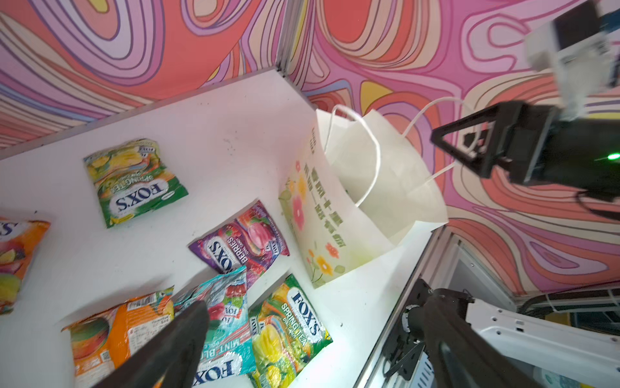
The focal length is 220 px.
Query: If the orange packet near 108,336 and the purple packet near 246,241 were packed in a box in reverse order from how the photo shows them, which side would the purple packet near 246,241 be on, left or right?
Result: left
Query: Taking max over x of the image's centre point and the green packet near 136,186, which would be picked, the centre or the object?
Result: the centre
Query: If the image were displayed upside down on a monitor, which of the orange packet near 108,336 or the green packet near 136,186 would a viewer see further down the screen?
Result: the green packet
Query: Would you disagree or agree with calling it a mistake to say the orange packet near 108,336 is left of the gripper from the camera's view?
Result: disagree
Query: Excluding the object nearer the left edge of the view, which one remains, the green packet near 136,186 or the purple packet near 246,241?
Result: the purple packet
